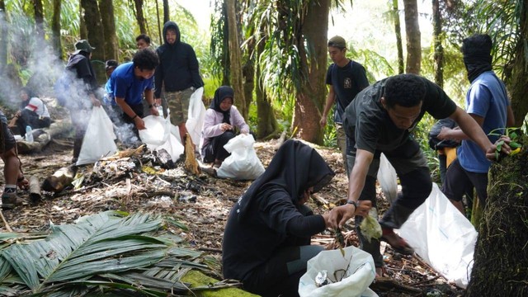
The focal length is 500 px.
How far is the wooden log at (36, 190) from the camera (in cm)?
516.4
